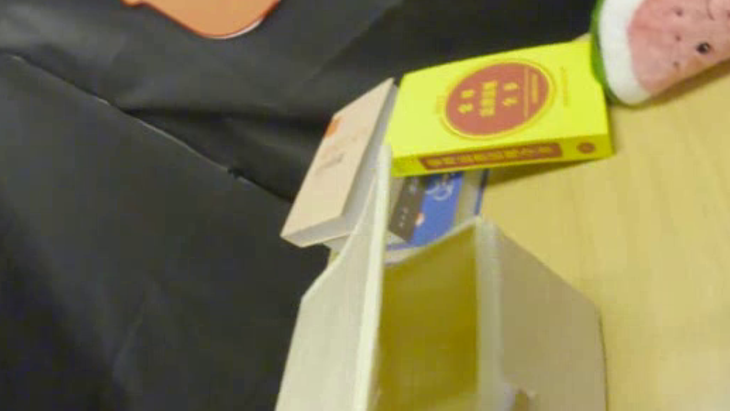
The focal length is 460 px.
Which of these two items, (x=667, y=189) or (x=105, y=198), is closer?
(x=667, y=189)

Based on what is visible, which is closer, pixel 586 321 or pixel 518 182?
pixel 586 321

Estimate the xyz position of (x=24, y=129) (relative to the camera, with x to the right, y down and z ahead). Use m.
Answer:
(-0.764, -0.227, 0.803)

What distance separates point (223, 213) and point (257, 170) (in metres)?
0.142

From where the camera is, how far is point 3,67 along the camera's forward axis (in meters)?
0.784

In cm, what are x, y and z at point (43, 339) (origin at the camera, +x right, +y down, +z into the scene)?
(-68.2, 30.1, 74.0)

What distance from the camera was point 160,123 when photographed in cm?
97.0

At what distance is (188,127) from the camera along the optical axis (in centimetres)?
97.2

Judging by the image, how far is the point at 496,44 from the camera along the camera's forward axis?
69.3cm

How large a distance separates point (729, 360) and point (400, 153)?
0.422 meters

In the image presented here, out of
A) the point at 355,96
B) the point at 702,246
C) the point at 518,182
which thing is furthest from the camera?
the point at 355,96

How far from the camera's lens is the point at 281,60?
2.628ft

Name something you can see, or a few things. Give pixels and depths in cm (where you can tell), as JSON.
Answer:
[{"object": "plush watermelon slice", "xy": [699, 10]}, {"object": "storage box", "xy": [537, 374], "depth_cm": 22.3}, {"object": "yellow carton", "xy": [501, 109], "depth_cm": 48.2}, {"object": "pale book-like box", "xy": [342, 163], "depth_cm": 64.6}, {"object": "black cloth wall", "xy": [7, 276], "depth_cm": 72.6}]

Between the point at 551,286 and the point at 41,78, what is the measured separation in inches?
44.82

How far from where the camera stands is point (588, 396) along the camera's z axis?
259 millimetres

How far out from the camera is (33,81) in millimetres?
829

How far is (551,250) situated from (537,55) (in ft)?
0.892

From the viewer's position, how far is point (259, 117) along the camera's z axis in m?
0.920
